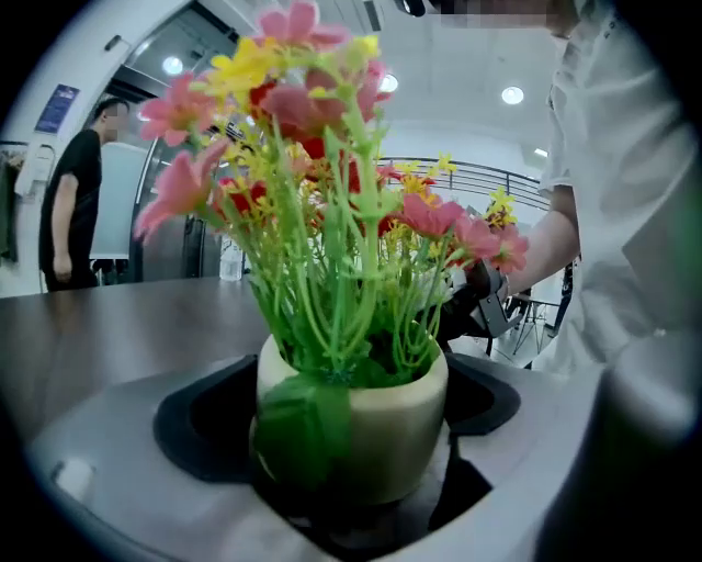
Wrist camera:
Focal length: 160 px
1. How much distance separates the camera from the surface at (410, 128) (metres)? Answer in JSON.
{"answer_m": 3.60}
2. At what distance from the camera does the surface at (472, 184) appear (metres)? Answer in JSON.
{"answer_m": 3.36}
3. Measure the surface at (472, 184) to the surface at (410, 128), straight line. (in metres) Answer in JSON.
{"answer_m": 2.32}
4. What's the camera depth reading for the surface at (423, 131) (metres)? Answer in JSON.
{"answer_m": 3.50}
